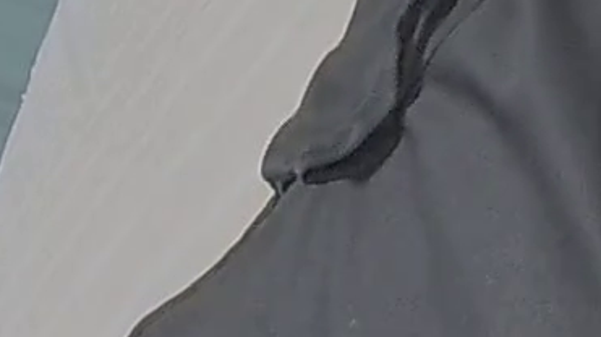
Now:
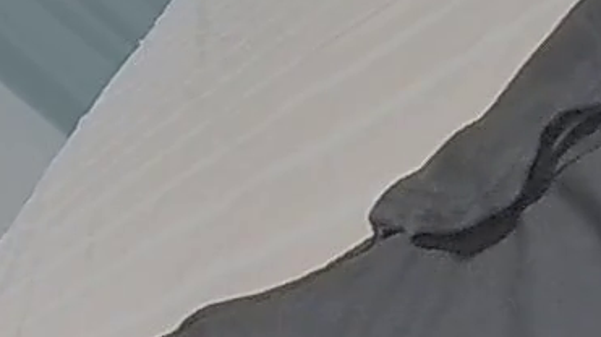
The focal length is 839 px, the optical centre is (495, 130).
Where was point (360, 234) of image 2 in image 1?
[261, 196]
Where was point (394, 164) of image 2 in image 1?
[273, 116]
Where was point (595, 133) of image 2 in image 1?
[451, 13]
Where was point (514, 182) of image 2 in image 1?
[386, 88]
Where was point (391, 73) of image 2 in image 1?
[253, 33]
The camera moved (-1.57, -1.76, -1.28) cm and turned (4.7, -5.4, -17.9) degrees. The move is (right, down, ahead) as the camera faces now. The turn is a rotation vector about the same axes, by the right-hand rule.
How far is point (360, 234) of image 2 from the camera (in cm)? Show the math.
In image 1: (261, 196)
Lens distortion: small
Corrected for the turn = (261, 196) rotated by (-4.7, 5.4, 17.9) degrees = (323, 200)
Parallax in x = 323 − 360 = -37 px
Pixels from centre = 323 − 495 = -172 px
Depth = (focal length × move right − pixels from centre × move ahead) ÷ parallax = (839 × (-1.57) − (-172) × (-1.28)) ÷ (-37) = (-1317.23 − 220.16) ÷ (-37) = -1537.39 ÷ (-37) = 41.6 cm
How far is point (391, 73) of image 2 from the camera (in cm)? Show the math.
In image 1: (253, 33)
Lens distortion: too large to triangulate
Depth ≈ 53.2 cm
